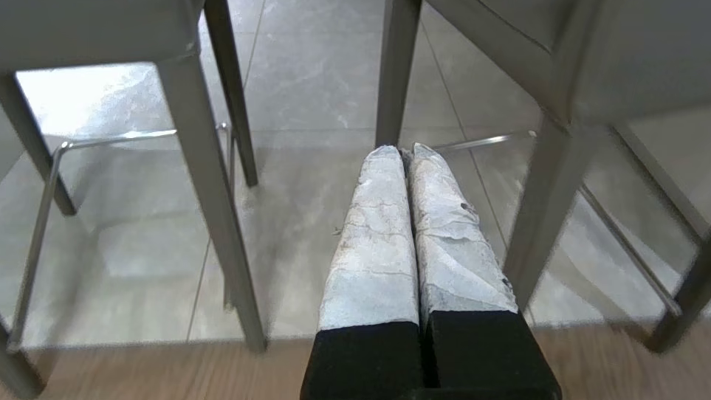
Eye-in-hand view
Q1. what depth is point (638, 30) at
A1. 321 mm

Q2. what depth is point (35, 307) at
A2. 847 mm

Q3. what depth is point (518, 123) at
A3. 1277 mm

